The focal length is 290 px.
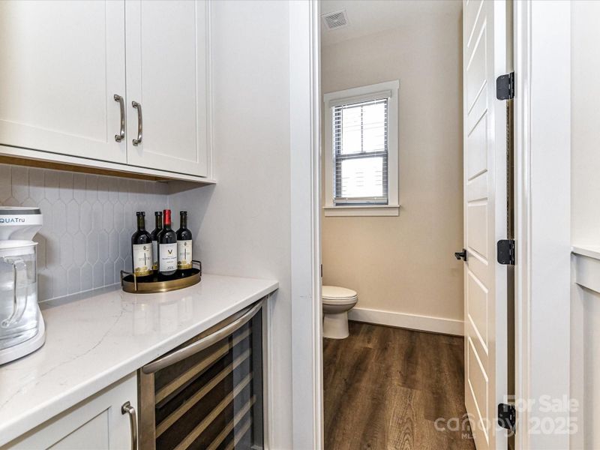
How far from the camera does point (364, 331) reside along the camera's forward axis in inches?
108

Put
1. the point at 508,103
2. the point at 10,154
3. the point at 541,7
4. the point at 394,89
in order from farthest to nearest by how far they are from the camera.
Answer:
the point at 394,89 > the point at 508,103 > the point at 541,7 > the point at 10,154

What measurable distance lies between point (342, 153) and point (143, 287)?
236cm

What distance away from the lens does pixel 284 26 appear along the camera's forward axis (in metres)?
1.21

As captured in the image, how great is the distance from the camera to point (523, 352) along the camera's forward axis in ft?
3.25

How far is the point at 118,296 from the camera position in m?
1.08

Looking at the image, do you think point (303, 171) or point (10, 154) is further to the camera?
point (303, 171)

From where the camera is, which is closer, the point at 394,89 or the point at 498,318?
the point at 498,318

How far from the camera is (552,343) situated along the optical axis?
3.08 ft

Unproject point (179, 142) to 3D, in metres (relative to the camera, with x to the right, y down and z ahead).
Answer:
(-0.49, -0.33, 1.18)

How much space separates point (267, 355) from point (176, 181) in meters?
0.92

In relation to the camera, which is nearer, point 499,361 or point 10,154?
point 10,154

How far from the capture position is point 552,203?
93 cm

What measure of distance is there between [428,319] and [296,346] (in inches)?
75.3

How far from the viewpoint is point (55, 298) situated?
1038mm

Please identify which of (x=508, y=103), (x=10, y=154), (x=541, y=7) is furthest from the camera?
(x=508, y=103)

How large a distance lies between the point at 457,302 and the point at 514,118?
1962mm

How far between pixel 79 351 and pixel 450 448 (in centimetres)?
163

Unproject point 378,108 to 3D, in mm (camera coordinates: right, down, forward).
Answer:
(756, -1125, 2824)

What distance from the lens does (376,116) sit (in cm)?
284

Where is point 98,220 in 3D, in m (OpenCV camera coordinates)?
(-0.82, -0.02, 1.19)

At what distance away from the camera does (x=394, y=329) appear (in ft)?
9.09

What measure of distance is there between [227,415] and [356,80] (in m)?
2.93
